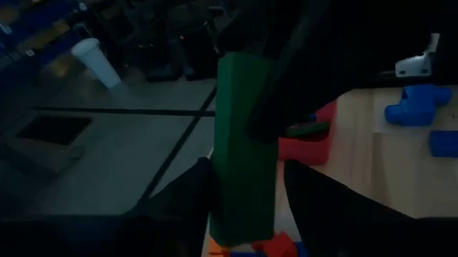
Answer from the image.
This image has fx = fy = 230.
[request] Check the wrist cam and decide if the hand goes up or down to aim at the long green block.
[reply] up
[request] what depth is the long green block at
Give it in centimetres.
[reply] 9.6
